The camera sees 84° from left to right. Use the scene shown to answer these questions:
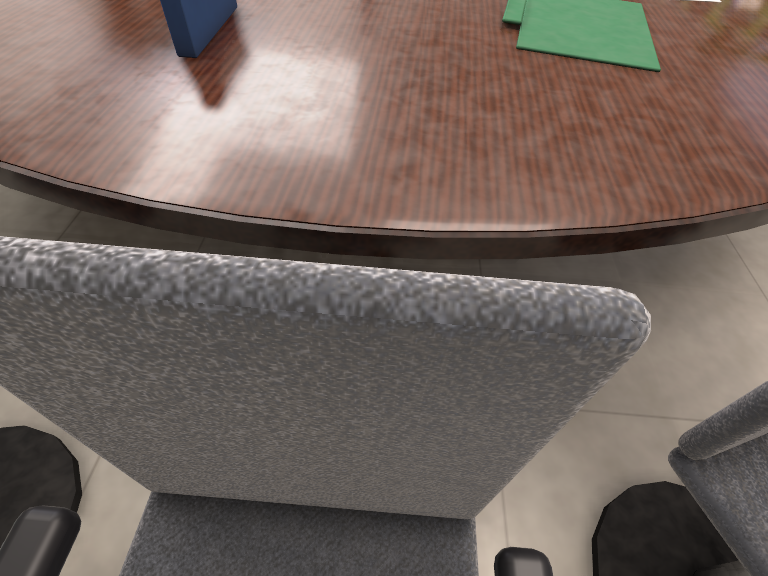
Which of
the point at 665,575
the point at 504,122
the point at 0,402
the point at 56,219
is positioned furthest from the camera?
the point at 56,219

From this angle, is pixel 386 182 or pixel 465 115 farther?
pixel 465 115

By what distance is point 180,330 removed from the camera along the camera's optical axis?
0.239 meters

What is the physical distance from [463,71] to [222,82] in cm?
46.2

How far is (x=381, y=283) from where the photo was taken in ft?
0.736

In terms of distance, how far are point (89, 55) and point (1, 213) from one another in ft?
3.795

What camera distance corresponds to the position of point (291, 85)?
0.785 metres

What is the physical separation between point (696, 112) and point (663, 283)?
0.894 metres

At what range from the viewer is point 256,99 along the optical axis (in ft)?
2.451

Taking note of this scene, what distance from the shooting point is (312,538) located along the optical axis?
54.0 cm

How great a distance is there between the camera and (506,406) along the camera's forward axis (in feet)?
0.936

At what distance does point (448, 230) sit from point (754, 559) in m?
0.582

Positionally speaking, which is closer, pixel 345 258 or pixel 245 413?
pixel 245 413

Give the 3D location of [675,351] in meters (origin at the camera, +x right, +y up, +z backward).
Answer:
(0.913, -0.199, -1.343)

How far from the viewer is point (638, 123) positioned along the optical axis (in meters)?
0.758

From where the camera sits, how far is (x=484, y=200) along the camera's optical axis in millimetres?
602

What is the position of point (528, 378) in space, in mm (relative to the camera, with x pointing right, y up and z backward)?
(86, -54, -254)

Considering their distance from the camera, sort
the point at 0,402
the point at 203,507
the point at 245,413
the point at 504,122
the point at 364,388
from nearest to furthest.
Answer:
the point at 364,388, the point at 245,413, the point at 203,507, the point at 504,122, the point at 0,402

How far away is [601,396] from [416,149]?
0.961 meters

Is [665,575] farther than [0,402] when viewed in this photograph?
No

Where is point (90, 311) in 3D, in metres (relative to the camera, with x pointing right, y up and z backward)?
(-0.158, -0.013, -0.231)

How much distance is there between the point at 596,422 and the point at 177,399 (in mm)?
1175

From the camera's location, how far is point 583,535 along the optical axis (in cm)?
100.5
